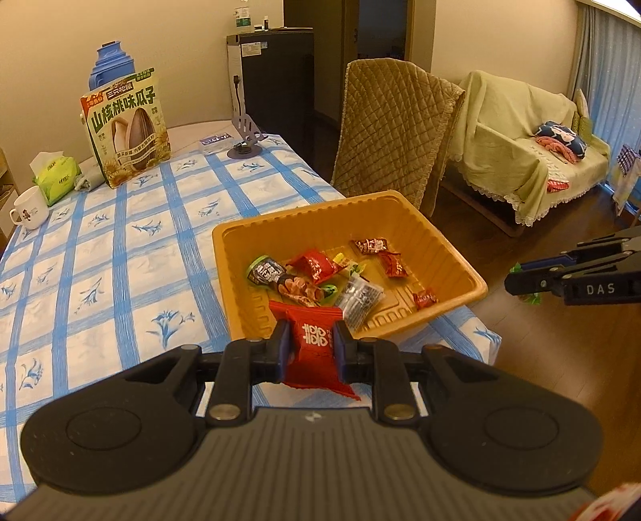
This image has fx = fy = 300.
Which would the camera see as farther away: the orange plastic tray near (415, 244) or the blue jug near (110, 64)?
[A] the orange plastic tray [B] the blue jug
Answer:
B
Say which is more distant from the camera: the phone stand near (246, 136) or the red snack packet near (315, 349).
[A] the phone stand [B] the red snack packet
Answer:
A
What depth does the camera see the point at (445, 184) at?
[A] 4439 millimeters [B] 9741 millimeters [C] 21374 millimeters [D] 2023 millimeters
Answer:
D
